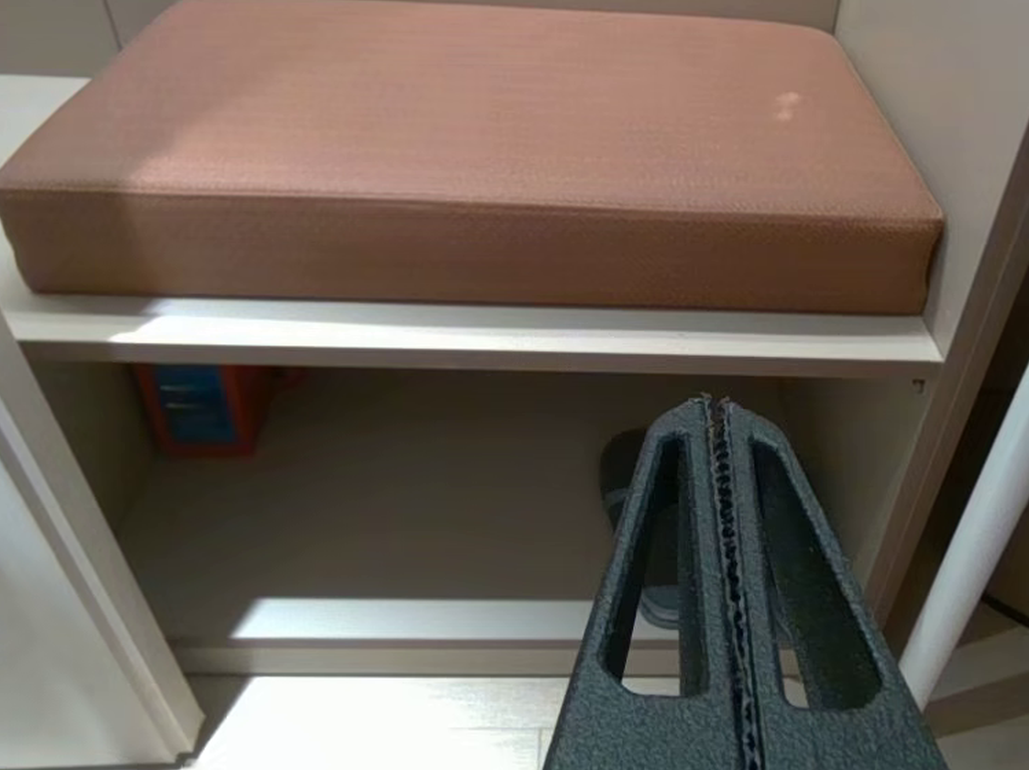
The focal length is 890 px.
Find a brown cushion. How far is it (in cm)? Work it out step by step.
Pixel: (320, 147)
Opposite edges: (28, 140), (911, 163)
Span in the image = √((911 - 28)² + (163 - 140)²) = 883 px
Physical span ≈ 66.1 cm
Distance = focal length × physical span / span in the image = 890 × 66.1 / 883 = 66.6 cm
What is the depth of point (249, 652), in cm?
89.1
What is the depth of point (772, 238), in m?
0.649
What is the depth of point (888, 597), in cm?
85.5
